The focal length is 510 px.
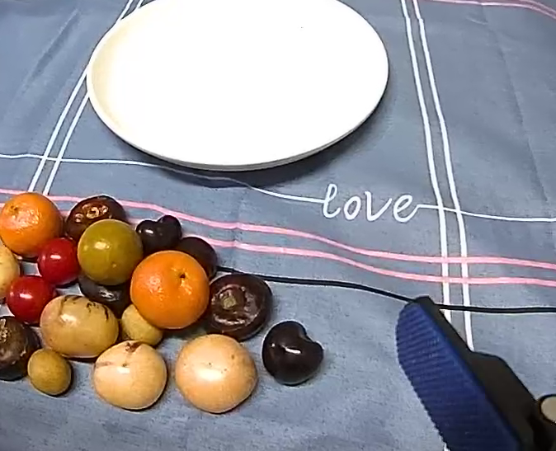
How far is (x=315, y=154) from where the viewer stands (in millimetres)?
382

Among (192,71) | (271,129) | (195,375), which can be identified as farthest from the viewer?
(192,71)

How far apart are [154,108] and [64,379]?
236 millimetres

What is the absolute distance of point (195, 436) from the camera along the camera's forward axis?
26.2 cm

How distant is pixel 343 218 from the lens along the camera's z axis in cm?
35.4

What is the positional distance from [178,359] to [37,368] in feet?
0.274

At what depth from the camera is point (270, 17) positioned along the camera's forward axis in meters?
0.470

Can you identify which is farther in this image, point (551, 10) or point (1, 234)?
point (551, 10)

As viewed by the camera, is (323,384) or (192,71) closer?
(323,384)

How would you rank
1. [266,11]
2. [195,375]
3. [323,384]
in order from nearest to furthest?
[195,375] → [323,384] → [266,11]

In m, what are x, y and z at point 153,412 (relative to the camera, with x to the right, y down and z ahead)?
(-0.067, 0.109, 0.272)

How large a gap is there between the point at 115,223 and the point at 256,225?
0.100 metres

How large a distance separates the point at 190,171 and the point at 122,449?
0.683 feet

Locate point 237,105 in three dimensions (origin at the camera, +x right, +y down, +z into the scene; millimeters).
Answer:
(-32, -100, 412)

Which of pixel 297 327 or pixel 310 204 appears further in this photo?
pixel 310 204

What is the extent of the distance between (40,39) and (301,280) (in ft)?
1.280

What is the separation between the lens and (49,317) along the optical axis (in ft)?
0.862

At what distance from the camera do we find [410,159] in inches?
14.71

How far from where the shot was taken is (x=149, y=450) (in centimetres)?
25.6

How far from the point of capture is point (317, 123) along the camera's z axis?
0.394 metres

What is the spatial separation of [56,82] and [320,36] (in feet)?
0.839

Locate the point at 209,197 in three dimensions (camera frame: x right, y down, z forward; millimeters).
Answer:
(-49, -20, 362)

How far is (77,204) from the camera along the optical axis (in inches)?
14.05
